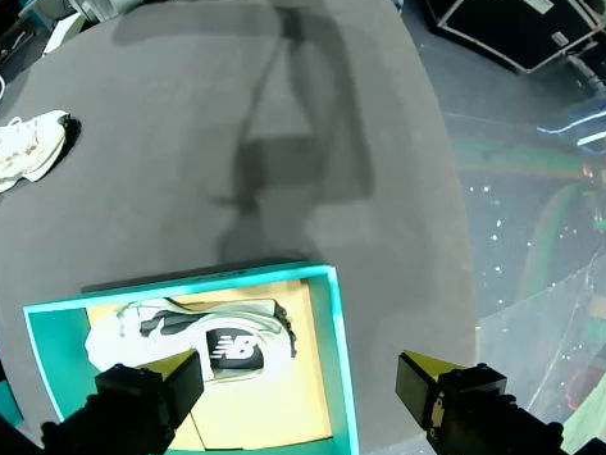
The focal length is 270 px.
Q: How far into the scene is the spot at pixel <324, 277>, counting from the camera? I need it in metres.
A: 0.241 m
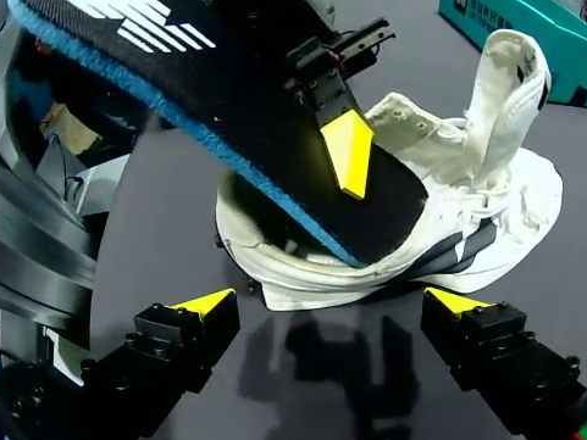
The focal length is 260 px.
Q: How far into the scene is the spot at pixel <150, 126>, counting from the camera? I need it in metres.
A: 0.368 m
